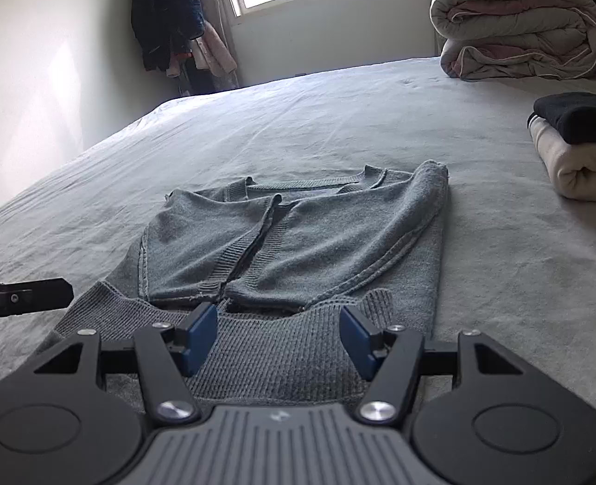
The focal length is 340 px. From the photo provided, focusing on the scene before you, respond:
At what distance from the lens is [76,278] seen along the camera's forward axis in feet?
1.096

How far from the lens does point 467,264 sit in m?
0.219

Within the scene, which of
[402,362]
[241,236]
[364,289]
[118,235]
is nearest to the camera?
[402,362]

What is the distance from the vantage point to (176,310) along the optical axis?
0.805 feet

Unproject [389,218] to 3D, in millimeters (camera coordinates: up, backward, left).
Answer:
(19, -270, -74)

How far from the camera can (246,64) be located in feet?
7.982

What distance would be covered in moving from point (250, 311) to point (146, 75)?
8.773 feet

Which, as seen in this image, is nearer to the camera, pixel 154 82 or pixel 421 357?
pixel 421 357

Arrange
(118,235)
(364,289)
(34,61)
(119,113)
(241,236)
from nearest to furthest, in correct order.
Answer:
(364,289) → (241,236) → (118,235) → (34,61) → (119,113)

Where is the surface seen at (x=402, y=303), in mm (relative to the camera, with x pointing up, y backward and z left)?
(-36, -193, -61)

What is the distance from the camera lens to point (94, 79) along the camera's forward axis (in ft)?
5.964

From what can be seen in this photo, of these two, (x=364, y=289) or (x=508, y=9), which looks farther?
(x=508, y=9)

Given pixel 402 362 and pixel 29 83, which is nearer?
pixel 402 362

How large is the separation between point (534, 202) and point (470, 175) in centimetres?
8.2

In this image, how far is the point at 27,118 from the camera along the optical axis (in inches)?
54.59

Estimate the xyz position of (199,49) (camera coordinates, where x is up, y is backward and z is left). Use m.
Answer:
(1.433, -2.206, 0.717)

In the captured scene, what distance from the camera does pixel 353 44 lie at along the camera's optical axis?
2.107m

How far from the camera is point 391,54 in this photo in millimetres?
2055

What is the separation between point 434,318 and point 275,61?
2.599m

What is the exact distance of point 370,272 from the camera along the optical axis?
22.0cm

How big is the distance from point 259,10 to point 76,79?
1423 mm

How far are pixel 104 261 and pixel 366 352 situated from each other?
0.355 metres

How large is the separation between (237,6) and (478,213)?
275.2cm
